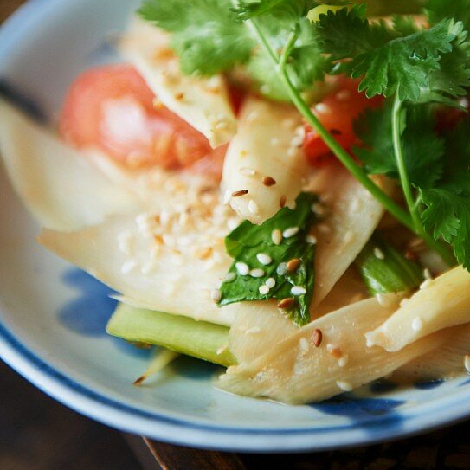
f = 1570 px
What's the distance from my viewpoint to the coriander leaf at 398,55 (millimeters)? approx. 354 millimeters
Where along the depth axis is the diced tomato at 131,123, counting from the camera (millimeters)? approx. 403 millimeters
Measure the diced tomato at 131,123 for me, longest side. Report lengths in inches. approx. 1.7 inches
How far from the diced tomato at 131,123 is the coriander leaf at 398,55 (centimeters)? approx. 8.3 centimeters
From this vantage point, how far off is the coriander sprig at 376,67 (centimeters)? approx. 35.4 centimeters
